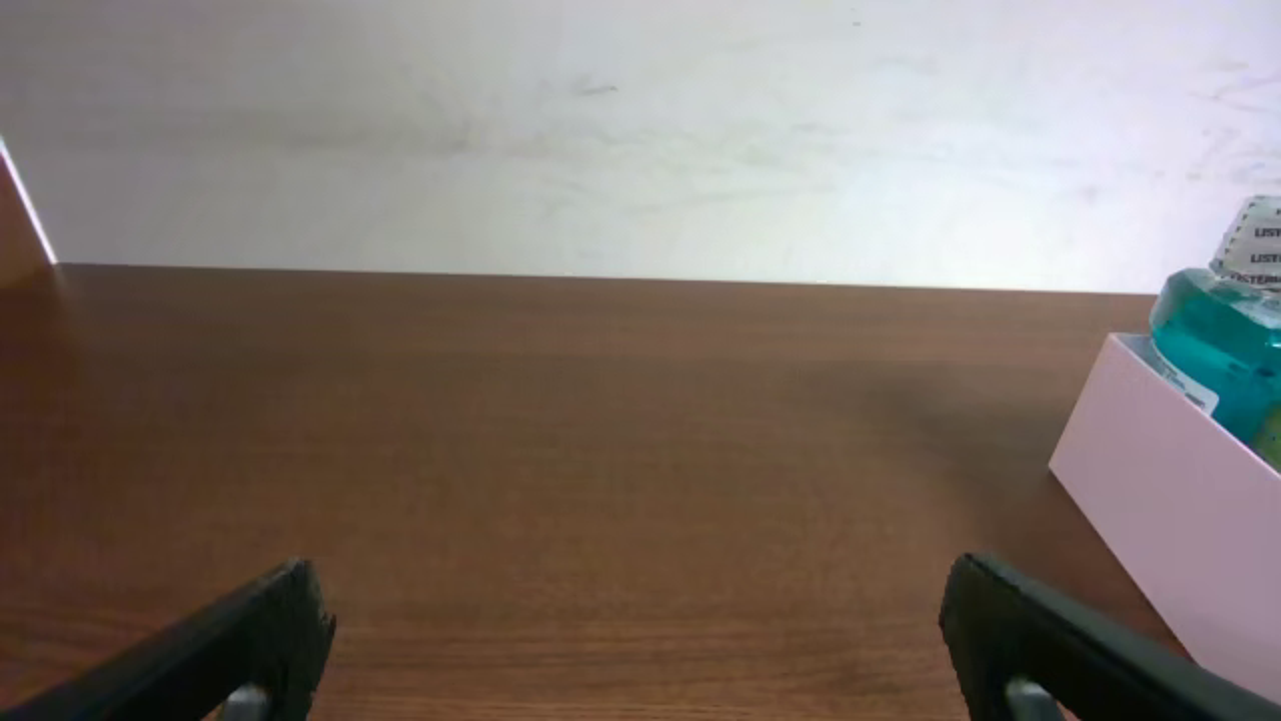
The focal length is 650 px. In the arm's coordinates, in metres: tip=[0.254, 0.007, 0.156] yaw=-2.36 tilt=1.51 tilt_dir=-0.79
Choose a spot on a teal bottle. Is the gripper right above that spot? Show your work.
Teal bottle: pixel (1215, 317)
Going straight down, the gripper lands: below the image
Error right in the image: about 0.260 m
Error up in the image: about 0.197 m
Image right, in the arm's axes = (cos(yaw), sin(yaw)) = (cos(-2.36), sin(-2.36)) = (-0.710, -0.704)
Image up, in the arm's axes = (-sin(yaw), cos(yaw)) = (0.704, -0.710)
Move = error right * image right + error up * image up = 0.260 * (-0.710, -0.704) + 0.197 * (0.704, -0.710) = (-0.046, -0.323) m
New position = tip + move = (0.254, 0.007) + (-0.046, -0.323) = (0.208, -0.316) m
Distance to move = sqrt((-0.046)^2 + (-0.323)^2) = 0.326 m
Lined up (within 0.02 m)? 0.326 >= 0.02, so no
